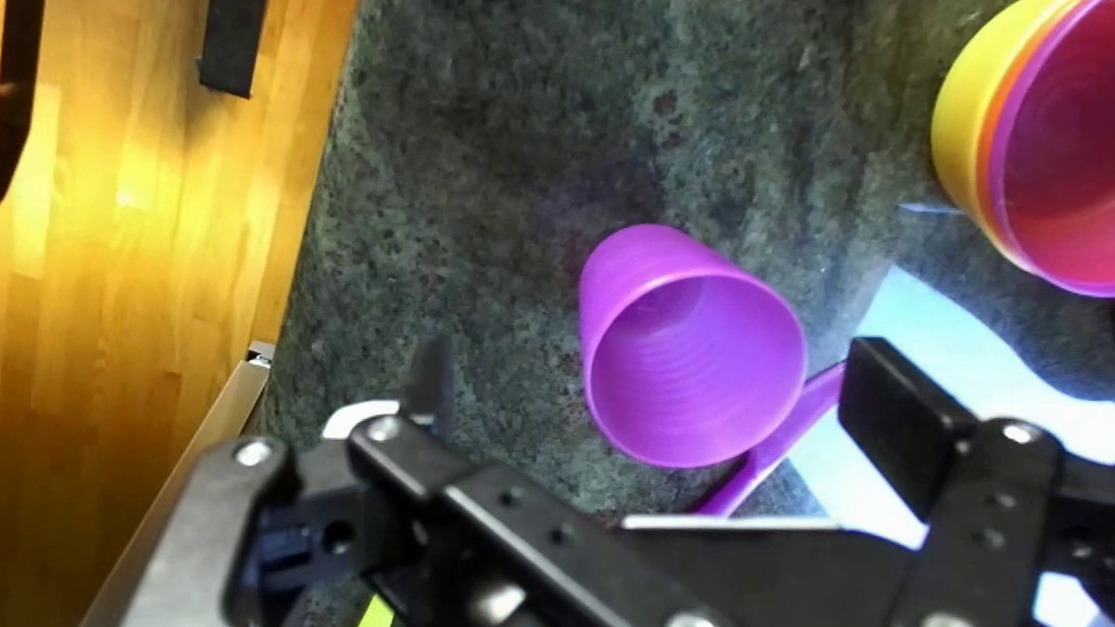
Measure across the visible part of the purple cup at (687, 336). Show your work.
Real span ≈ 7.6 cm
Edge pixels: (618, 448), (733, 264)
Apparent span = √((733 − 618)² + (448 − 264)²) = 217 px
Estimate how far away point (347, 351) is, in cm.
32.9
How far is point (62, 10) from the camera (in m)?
1.107
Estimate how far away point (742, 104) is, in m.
0.296
